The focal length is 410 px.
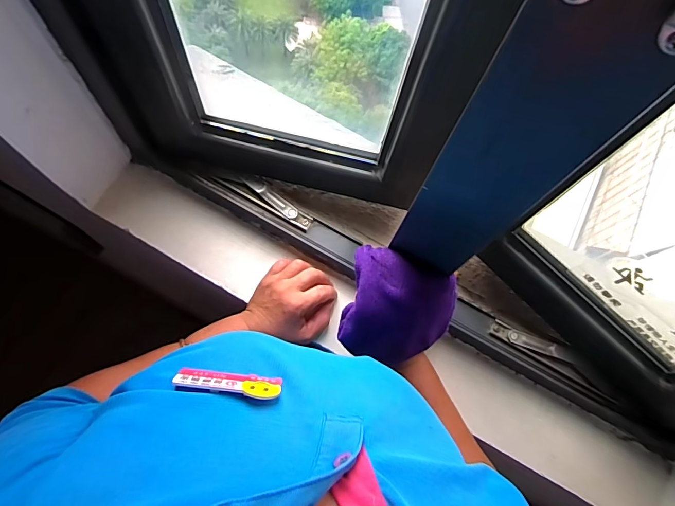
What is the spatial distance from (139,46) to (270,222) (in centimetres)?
24.8

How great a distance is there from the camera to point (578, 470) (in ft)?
1.702

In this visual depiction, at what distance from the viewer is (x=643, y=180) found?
1533mm

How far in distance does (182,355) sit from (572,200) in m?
1.856

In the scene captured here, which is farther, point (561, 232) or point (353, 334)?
point (561, 232)

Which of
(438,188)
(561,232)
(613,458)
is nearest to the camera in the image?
(438,188)

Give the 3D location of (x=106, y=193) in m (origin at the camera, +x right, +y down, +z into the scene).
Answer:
(-0.333, -0.086, 0.590)

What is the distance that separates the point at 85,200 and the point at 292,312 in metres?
0.333

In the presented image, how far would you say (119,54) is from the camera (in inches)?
16.54

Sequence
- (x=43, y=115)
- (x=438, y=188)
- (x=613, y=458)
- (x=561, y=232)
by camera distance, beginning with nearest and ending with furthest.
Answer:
(x=438, y=188) < (x=43, y=115) < (x=613, y=458) < (x=561, y=232)

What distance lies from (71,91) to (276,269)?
1.016ft

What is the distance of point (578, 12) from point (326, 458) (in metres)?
0.355

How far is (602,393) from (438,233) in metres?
0.331

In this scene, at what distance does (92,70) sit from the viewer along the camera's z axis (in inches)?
17.64

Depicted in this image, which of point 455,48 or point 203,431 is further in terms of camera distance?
point 455,48

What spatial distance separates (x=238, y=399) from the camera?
0.938 ft

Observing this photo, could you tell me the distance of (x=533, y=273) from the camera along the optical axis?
51.9cm

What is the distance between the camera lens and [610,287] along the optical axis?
0.451 meters

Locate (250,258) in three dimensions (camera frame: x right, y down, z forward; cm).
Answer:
(-12.1, 0.8, 57.2)

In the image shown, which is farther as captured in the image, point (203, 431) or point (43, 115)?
point (43, 115)

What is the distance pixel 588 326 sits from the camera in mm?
504

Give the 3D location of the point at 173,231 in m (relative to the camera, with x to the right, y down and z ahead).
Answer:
(-0.235, -0.031, 0.585)

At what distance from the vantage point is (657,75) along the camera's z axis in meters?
0.286
